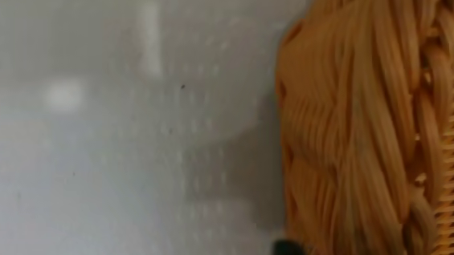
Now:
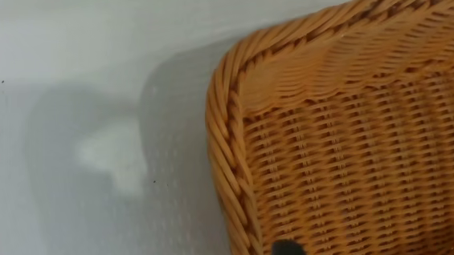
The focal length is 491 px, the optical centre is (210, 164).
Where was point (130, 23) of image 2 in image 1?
out of view
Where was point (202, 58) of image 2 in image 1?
out of view
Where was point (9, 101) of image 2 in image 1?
out of view
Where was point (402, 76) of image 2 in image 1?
out of view
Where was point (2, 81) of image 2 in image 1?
out of view
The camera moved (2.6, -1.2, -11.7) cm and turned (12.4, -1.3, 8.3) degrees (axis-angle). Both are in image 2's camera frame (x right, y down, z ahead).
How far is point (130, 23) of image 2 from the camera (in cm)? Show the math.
Same point in image 1: out of view, so can't triangulate
Depth by eye ~ 24.9 cm
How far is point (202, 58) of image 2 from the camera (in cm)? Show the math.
Same point in image 1: out of view, so can't triangulate
Depth by eye ~ 26.1 cm
